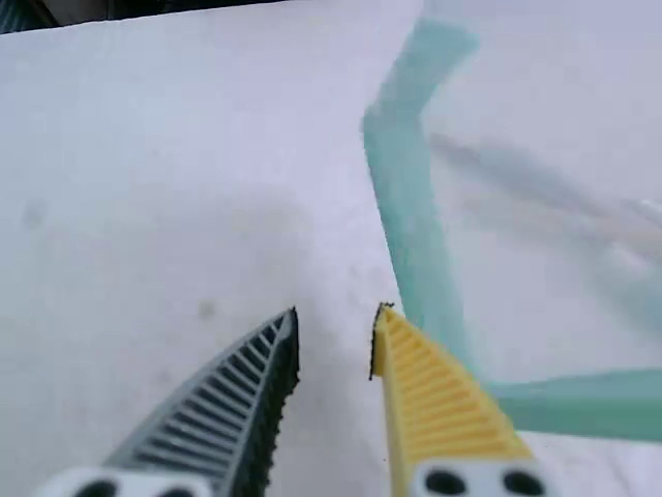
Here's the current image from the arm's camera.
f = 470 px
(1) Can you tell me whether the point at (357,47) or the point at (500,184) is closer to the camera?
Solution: The point at (500,184)
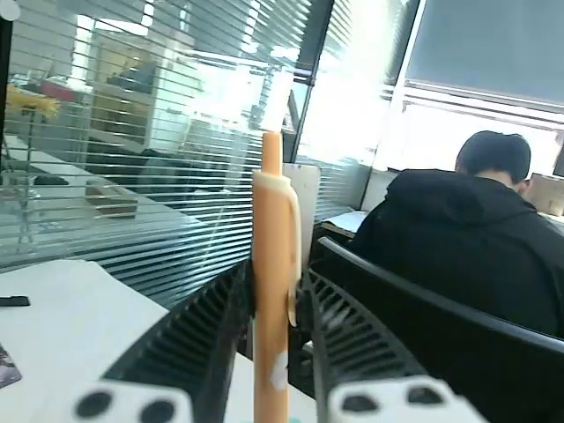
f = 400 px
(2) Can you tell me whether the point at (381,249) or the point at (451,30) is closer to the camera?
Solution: The point at (381,249)
